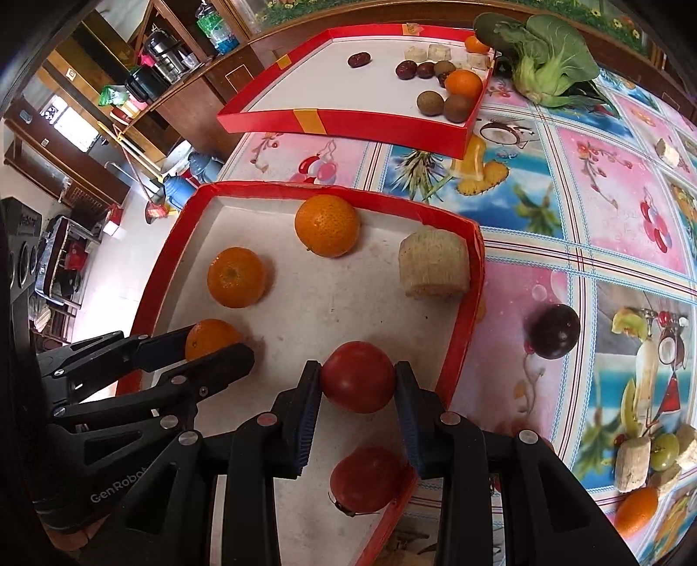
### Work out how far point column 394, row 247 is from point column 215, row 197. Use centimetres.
That's roughly 14.8 centimetres.

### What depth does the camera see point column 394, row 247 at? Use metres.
It's about 0.151 metres away.

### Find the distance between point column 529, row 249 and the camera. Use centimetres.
13.2 centimetres, roughly.

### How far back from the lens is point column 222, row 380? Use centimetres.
11.4 centimetres.

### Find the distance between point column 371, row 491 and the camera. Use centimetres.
It's roughly 9.5 centimetres from the lens.

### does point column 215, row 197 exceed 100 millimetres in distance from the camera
Yes

